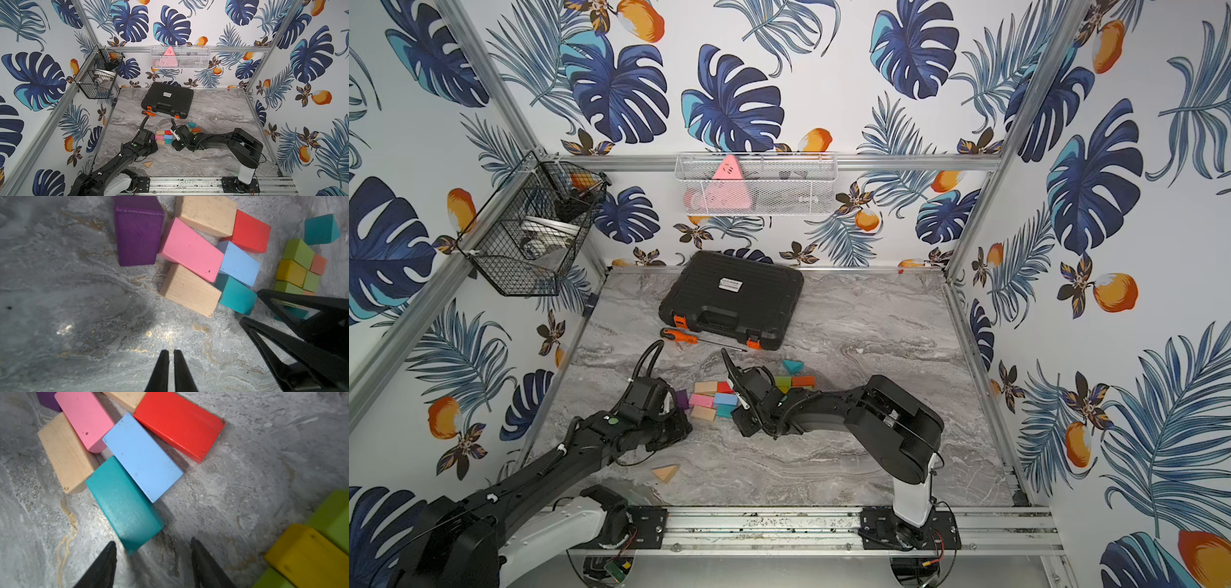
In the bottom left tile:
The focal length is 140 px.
the teal brick at pixel (123, 503) above/below tool axis (wrist cam)	2.7 cm up
required end effector move to reach the pale blue brick at pixel (143, 456)	0.9 cm to the left / 5.2 cm up / 2.9 cm forward
the red brick at pixel (179, 419) vertical alignment error from the gripper axis, hand camera	7.4 cm up
fingertip plane to the teal brick at pixel (123, 503)	1.2 cm
side shift to align with the red brick at pixel (179, 419)	1.6 cm to the right
